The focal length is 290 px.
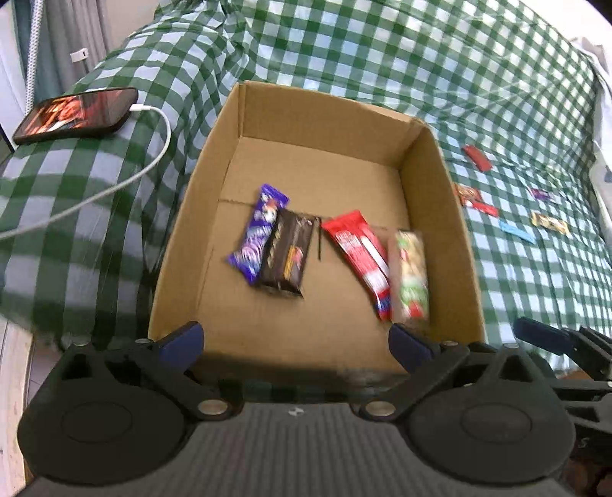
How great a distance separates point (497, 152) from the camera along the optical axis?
22.40 inches

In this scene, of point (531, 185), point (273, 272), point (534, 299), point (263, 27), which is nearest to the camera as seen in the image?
point (273, 272)

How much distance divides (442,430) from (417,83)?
26.94 inches

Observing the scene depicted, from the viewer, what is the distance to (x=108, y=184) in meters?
0.212

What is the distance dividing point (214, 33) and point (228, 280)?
0.451 metres

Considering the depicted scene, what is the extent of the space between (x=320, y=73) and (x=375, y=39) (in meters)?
0.150

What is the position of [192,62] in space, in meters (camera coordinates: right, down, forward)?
(-0.161, -0.295, 0.340)

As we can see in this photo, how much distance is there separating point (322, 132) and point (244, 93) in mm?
126

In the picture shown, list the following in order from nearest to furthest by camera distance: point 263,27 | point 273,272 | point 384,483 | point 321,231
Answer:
point 384,483
point 273,272
point 321,231
point 263,27

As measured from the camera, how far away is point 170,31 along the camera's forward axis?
0.329 meters

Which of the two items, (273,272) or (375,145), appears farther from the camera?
(375,145)

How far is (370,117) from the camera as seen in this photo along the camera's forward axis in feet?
1.159

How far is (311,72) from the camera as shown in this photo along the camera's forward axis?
1.728 ft

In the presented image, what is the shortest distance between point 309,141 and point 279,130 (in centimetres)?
4.7

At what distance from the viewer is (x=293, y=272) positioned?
296mm

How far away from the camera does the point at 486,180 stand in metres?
0.501

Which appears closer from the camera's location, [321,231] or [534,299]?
[321,231]

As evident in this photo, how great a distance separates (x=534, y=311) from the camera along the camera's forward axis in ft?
1.198

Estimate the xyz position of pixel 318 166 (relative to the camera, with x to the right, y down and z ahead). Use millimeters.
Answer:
(30, -128, 398)

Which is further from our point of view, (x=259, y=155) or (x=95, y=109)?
(x=259, y=155)

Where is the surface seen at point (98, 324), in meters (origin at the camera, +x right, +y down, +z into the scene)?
(-0.168, 0.058, 0.193)

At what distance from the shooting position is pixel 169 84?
0.297 meters

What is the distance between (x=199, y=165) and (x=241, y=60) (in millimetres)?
377
